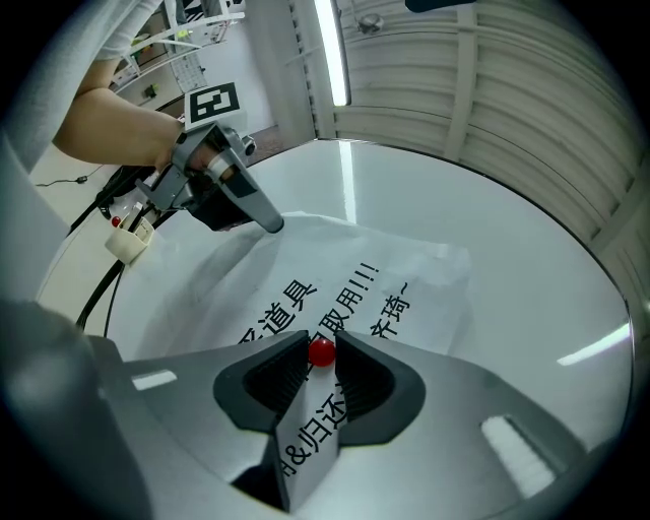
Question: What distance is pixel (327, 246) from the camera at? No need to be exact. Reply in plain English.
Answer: It's 6 inches away.

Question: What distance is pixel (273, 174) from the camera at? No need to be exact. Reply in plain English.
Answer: It's 13 inches away.

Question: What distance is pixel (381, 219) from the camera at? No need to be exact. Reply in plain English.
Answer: It's 7 inches away.

